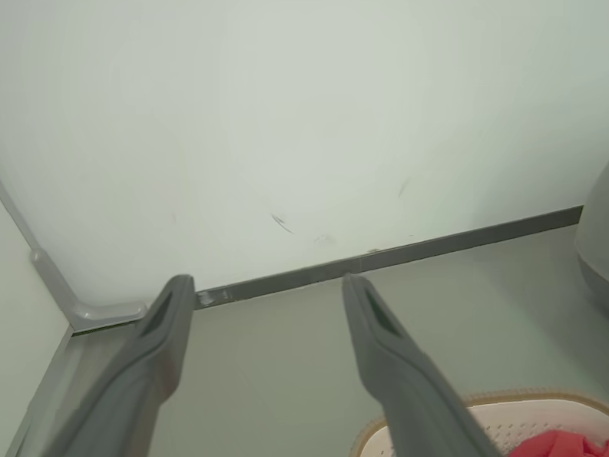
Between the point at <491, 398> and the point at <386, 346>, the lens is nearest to the point at <386, 346>.
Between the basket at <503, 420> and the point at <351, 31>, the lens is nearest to the basket at <503, 420>.
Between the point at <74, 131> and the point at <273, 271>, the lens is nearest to the point at <74, 131>.
